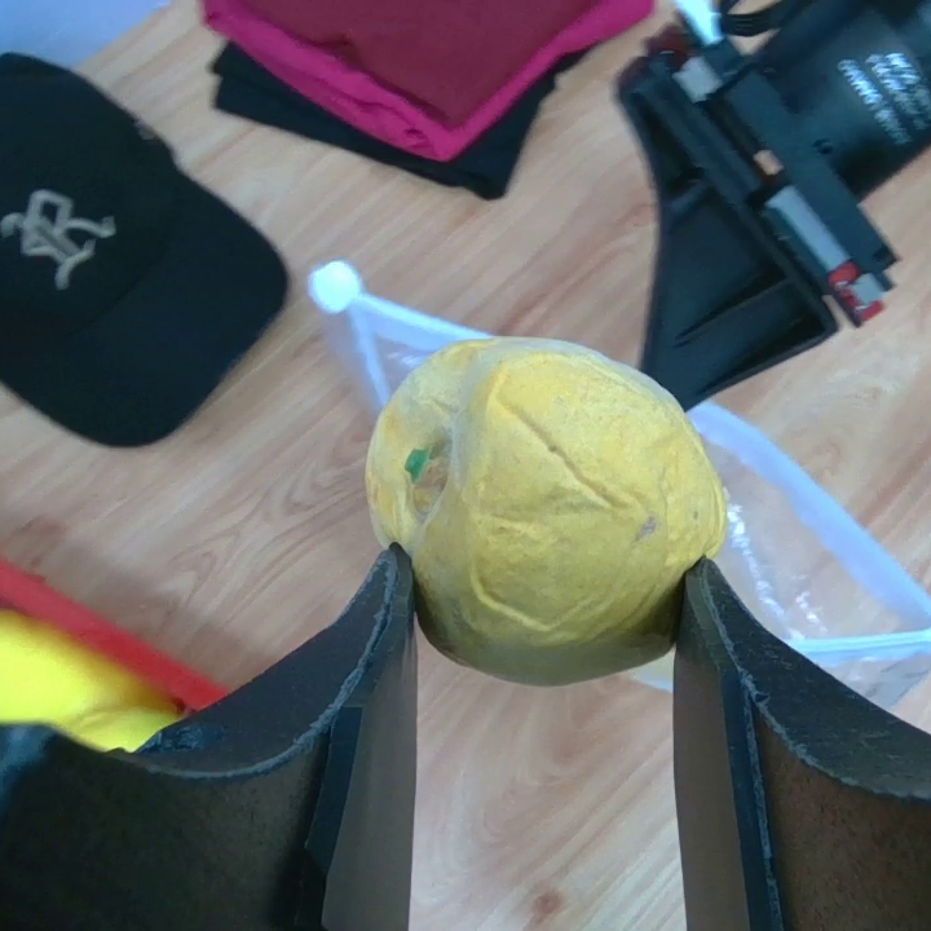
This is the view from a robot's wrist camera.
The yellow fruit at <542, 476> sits 13.1 cm from the camera.
